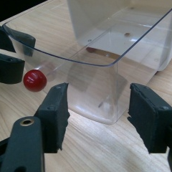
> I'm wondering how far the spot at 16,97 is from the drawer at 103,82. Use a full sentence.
The estimated distance from the spot at 16,97 to the drawer at 103,82 is 15.0 cm.
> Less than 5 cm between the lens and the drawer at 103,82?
No.
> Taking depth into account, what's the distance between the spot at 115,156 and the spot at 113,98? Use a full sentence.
Taking depth into account, the spot at 115,156 and the spot at 113,98 are 6.3 cm apart.
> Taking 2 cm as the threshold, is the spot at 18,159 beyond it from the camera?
Yes.
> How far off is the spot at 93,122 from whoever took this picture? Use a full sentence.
The range from the camera to the spot at 93,122 is 15.0 cm.
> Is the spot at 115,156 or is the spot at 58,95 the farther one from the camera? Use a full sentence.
Out of the spot at 115,156 and the spot at 58,95, the one further from the camera is the spot at 115,156.
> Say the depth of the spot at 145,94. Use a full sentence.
Looking through the camera, the spot at 145,94 is about 7.6 cm away.
